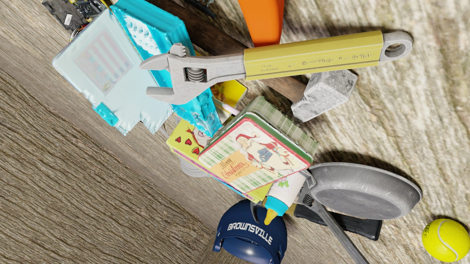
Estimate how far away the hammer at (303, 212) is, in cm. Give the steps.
Edge pixels: (250, 208), (381, 229)
True span parallel to the image plane ~ 31.3 cm
Apparent span = sqrt((381 - 250)**2 + (229 - 208)**2) = 133 px
Focal length ~ 340 px
Depth = focal length * true span / apparent span = 340 * 31.3 / 133 = 80.0 cm
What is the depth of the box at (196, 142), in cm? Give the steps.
Edge pixels: (172, 131), (265, 195)
True span parallel to the image plane ~ 23.0 cm
Apparent span = sqrt((265 - 172)**2 + (195 - 131)**2) = 113 px
Depth = focal length * true span / apparent span = 340 * 23.0 / 113 = 69.2 cm
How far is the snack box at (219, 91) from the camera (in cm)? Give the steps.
Edge pixels: (134, 18), (233, 113)
True span parallel to the image plane ~ 23.8 cm
Apparent span = sqrt((233 - 134)**2 + (113 - 18)**2) = 137 px
Depth = focal length * true span / apparent span = 340 * 23.8 / 137 = 59.1 cm
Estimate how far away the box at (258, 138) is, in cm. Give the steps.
Edge pixels: (240, 112), (308, 168)
True span parallel to the image plane ~ 13.6 cm
Apparent span = sqrt((308 - 240)**2 + (168 - 112)**2) = 88 px
Depth = focal length * true span / apparent span = 340 * 13.6 / 88 = 52.5 cm
